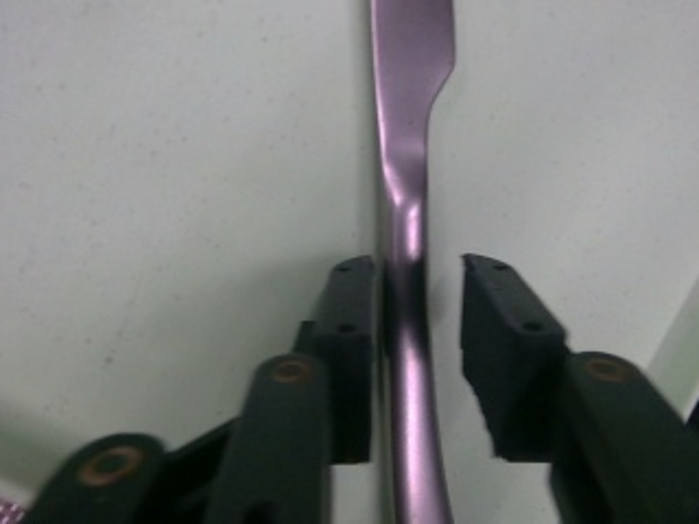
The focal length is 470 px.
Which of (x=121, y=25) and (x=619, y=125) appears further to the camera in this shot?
(x=619, y=125)

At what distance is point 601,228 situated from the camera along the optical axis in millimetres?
134

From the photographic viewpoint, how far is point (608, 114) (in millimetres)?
133

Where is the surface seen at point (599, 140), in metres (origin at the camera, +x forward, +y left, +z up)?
(0.132, -0.073, 0.035)

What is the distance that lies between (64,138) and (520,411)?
0.316ft

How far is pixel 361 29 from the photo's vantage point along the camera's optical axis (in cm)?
10.1

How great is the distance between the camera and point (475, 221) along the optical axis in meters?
0.12

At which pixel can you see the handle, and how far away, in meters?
(405, 361), 0.098 meters

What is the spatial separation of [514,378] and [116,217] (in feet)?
0.27

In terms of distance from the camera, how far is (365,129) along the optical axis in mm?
109

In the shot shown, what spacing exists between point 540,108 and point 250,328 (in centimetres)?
9.6

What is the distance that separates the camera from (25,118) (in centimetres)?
9.3

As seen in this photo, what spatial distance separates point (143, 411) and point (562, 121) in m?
0.13

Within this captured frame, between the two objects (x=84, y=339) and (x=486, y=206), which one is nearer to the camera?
(x=84, y=339)

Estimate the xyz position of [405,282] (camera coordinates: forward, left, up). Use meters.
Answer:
(0.095, -0.011, -0.004)

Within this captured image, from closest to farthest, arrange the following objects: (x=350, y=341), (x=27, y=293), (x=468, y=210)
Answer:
1. (x=350, y=341)
2. (x=27, y=293)
3. (x=468, y=210)

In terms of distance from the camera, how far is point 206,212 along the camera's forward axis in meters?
0.10

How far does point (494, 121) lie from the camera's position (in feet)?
0.40
